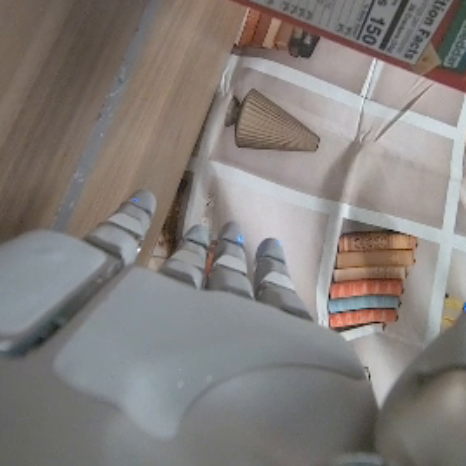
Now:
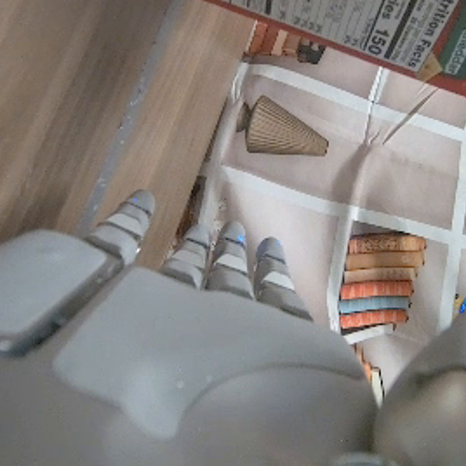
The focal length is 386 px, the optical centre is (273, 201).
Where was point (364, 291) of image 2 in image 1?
[353, 290]
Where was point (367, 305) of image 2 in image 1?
[357, 304]
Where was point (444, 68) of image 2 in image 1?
[443, 61]
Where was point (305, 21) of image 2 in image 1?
[294, 7]
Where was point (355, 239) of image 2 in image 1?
[345, 237]
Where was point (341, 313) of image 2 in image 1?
[330, 313]
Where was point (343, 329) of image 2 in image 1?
[333, 328]
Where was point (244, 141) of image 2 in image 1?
[233, 136]
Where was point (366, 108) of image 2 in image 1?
[358, 104]
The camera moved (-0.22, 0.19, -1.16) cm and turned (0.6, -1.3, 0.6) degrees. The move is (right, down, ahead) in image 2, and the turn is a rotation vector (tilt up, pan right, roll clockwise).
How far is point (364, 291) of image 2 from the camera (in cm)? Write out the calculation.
Same point in image 1: (353, 290)
Lens distortion: small, but non-square pixels can throw off triangulation
Depth ≈ 54.6 cm
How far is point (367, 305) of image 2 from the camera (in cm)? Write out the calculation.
Same point in image 1: (357, 304)
Lens distortion: small, but non-square pixels can throw off triangulation
Depth ≈ 54.5 cm
